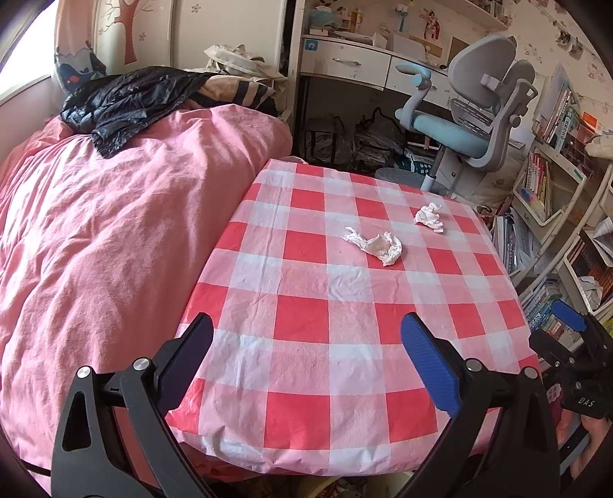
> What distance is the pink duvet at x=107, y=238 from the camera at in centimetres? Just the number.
20.5
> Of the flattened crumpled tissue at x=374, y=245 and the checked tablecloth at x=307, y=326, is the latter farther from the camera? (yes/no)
No
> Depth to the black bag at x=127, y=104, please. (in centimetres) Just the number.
44.2
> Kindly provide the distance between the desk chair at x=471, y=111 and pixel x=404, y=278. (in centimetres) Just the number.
69.9
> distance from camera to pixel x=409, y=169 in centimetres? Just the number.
137.0
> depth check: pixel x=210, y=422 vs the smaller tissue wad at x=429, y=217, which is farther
smaller tissue wad at x=429, y=217
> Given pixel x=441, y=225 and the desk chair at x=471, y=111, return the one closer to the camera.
pixel x=441, y=225
